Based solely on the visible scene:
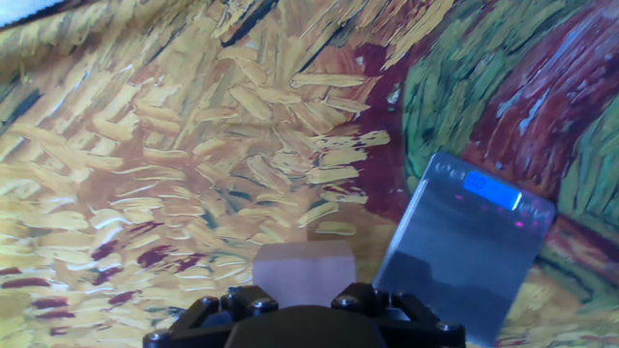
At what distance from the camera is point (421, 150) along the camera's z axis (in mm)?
353

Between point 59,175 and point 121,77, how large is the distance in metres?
0.09

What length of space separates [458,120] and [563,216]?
114 millimetres

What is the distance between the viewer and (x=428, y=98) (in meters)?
0.35

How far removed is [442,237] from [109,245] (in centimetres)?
26.5

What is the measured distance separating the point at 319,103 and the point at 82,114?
19.0 cm

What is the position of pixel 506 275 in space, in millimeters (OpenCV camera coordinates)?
(152, 83, 345)

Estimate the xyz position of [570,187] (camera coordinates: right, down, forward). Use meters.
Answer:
(0.206, 0.014, 0.352)

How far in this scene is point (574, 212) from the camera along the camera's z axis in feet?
1.16

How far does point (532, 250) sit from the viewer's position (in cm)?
34.4

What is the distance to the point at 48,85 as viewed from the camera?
0.35 m

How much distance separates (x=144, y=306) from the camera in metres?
0.35

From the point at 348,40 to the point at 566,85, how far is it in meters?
0.18

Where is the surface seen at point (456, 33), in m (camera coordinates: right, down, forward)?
(0.115, -0.110, 0.352)

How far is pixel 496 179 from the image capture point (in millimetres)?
344

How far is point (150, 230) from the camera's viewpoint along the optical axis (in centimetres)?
35.2

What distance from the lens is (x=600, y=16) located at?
1.157 feet

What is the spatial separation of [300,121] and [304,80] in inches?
1.29
